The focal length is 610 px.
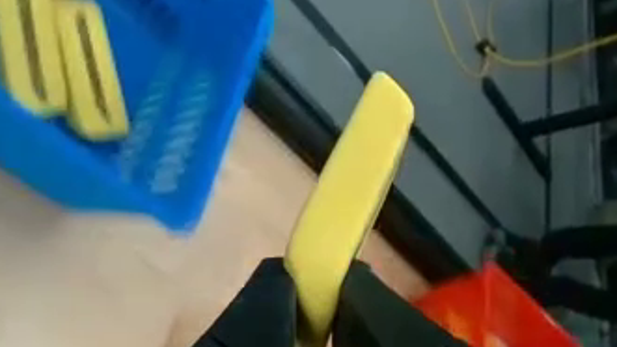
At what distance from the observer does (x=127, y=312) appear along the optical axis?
0.225 m

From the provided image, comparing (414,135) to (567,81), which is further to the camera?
(567,81)

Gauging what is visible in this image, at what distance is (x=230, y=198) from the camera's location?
28.1 cm

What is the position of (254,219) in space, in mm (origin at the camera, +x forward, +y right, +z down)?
(291, -27, 22)

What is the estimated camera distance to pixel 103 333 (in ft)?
0.706

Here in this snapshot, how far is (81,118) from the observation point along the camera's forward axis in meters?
0.211

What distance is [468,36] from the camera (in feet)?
9.967

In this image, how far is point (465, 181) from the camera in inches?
104.47

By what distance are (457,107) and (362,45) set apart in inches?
28.82

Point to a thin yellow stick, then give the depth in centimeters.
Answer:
[351,204], 11.0 centimeters

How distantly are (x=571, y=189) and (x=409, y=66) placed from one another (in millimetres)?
1864

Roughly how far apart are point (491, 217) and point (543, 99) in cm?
124.7

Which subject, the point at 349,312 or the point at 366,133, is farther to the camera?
the point at 366,133

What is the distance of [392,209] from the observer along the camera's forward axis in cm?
36.5

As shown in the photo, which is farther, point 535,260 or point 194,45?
point 535,260

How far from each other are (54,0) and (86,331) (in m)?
0.121

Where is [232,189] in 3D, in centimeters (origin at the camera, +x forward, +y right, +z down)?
(28.2, -3.6, 0.8)

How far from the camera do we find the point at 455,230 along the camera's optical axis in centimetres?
249.6
